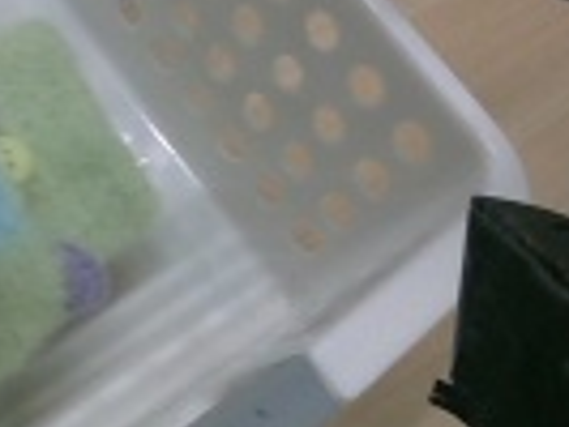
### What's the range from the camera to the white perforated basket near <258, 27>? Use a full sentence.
The white perforated basket near <258, 27> appears at a camera distance of 8.4in.

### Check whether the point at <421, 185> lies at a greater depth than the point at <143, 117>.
no

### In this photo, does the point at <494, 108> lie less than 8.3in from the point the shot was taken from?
no

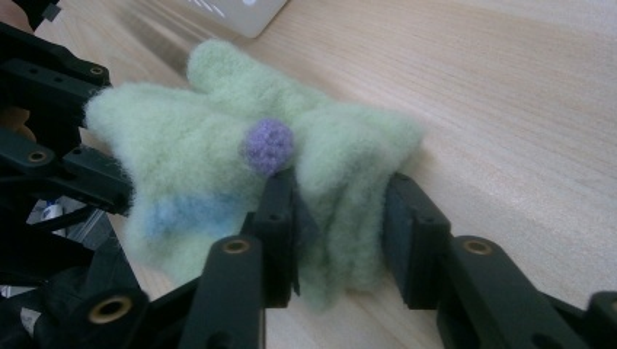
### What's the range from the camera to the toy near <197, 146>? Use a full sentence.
The toy near <197, 146> appears at a camera distance of 4.5in.

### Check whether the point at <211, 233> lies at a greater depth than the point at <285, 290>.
yes

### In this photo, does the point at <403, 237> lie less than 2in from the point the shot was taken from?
no

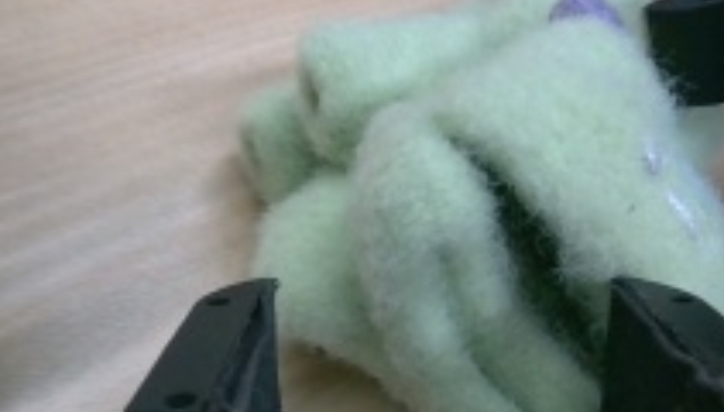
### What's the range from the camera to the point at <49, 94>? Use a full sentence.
The point at <49, 94> appears at a camera distance of 5.6in.

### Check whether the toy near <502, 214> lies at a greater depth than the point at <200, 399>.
yes

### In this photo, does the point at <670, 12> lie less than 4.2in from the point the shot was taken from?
no

